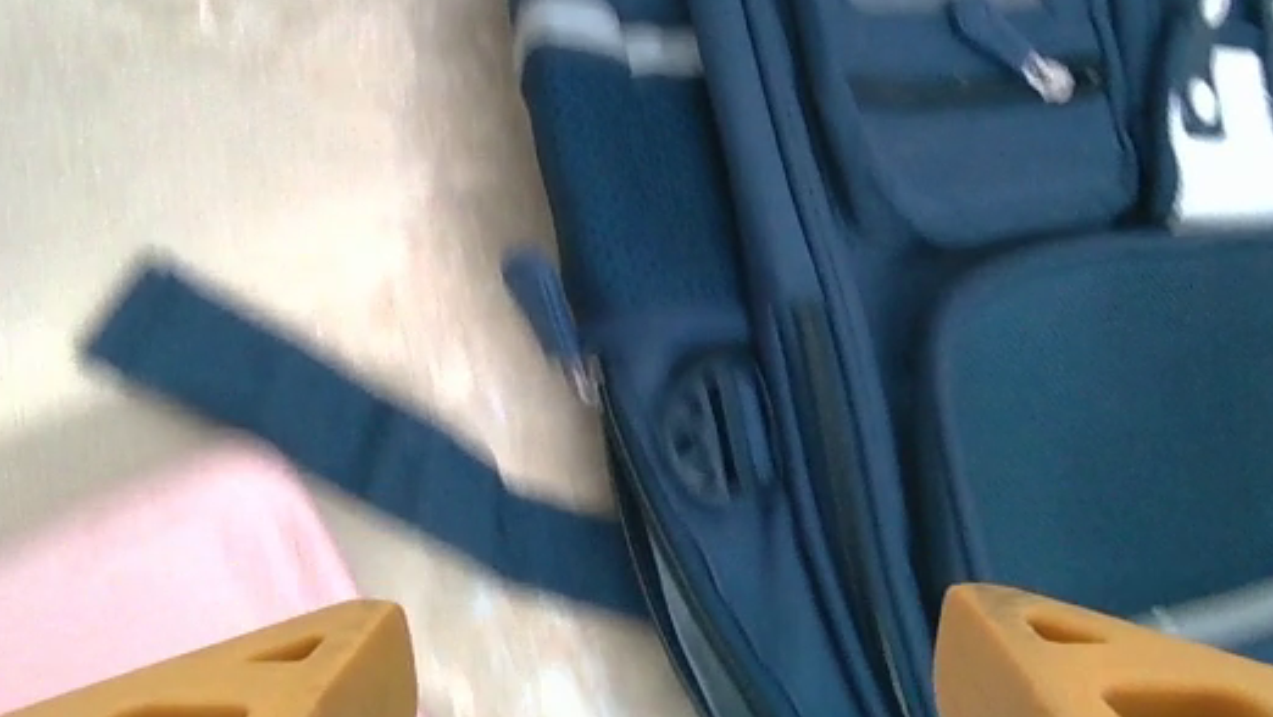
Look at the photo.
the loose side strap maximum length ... 0.13 m
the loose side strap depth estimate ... 0.21 m
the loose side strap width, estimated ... 0.02 m
